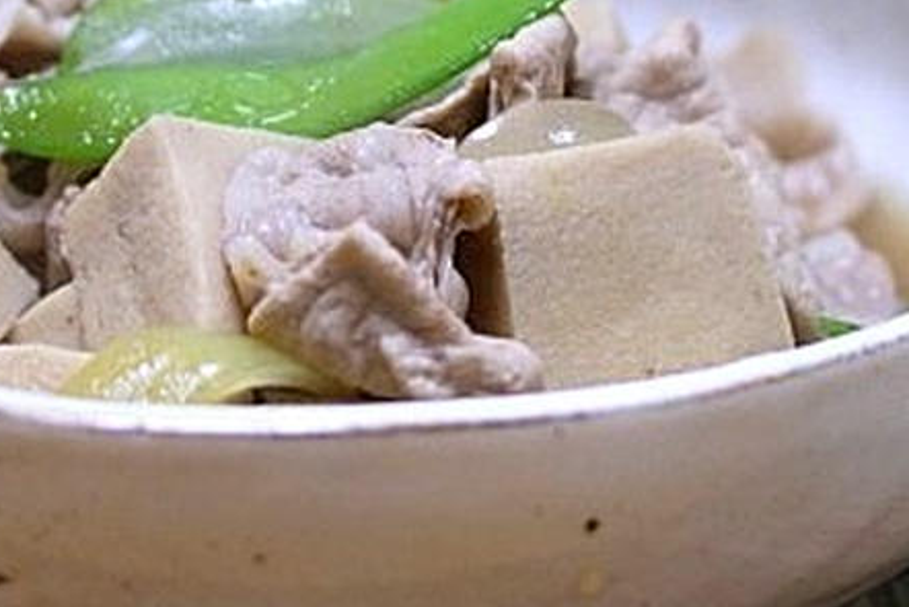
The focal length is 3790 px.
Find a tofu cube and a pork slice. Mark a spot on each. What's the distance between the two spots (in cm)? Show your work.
Tofu cube: at (628, 258), depth ~ 36.7 cm
Pork slice: at (369, 260), depth ~ 34.8 cm
Difference across the image ~ 2.6 cm
Depth difference = 36.7 - 34.8 = 1.9 cm
Straight-line distance = sqrt(difference across the image**2 + depth difference**2) = sqrt(2.6**2 + 1.9**2) = 3.2 cm
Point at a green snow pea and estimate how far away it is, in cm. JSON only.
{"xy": [291, 87], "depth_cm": 39.8}
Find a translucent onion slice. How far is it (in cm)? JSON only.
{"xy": [194, 369], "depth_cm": 35.1}
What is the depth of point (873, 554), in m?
0.359
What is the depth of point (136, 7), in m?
0.421
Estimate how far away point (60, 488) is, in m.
0.328
